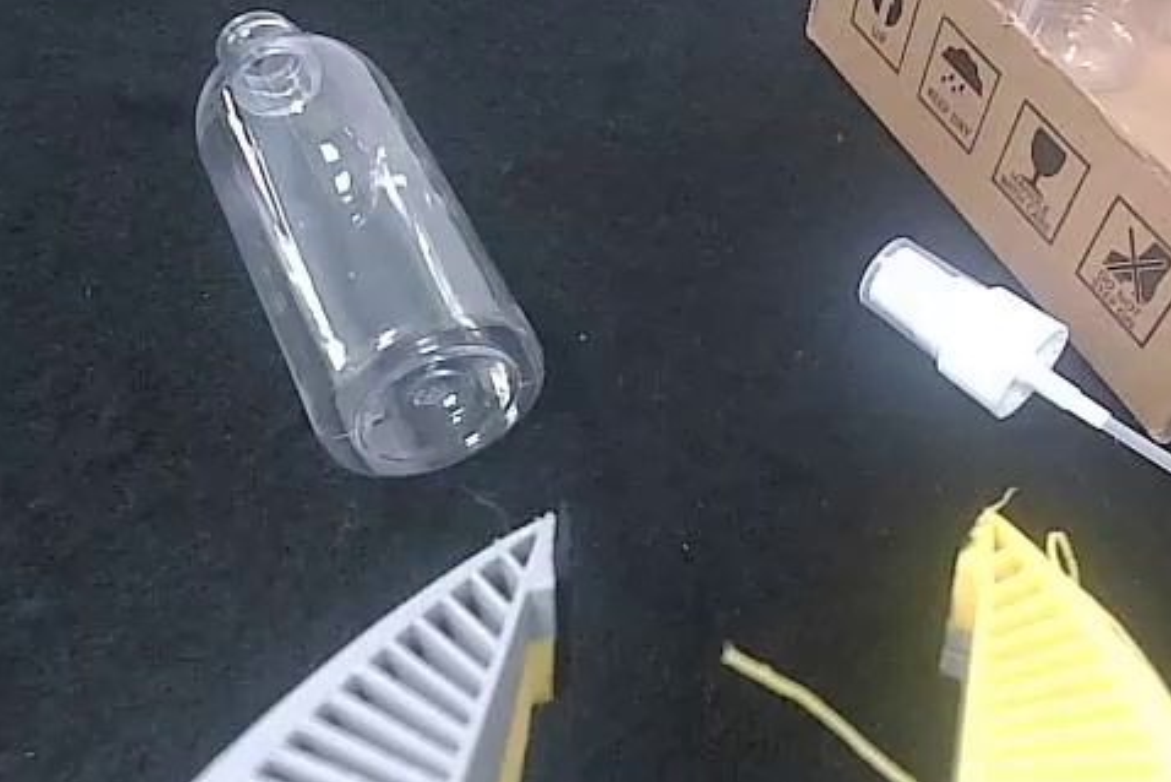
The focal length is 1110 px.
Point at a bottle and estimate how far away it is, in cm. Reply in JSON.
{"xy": [366, 273], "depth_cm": 20.1}
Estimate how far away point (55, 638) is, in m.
0.191
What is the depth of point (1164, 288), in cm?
22.0
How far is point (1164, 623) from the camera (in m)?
0.212
